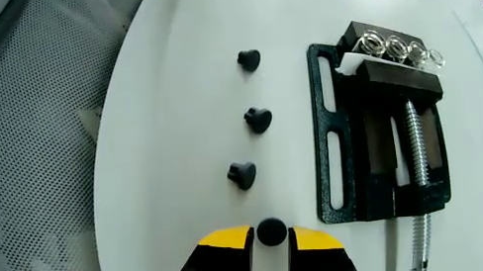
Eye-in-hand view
Judging by the image, how wide do you think the loose stoppers at pixel (257, 120) is? Measure in cm. Digits only. Answer: 1.7
which is deeper the dark rubber stopper at pixel (272, 229) or the loose stoppers at pixel (257, 120) Answer: loose stoppers
Tell me how far into the scene the vise at pixel (381, 133) sits, measured from the camera. Measure in cm. Digits only. Answer: 13.1
need distance the loose stoppers at pixel (257, 120) to the vise at pixel (381, 133)
Measure in cm. Digits only. Answer: 8.7
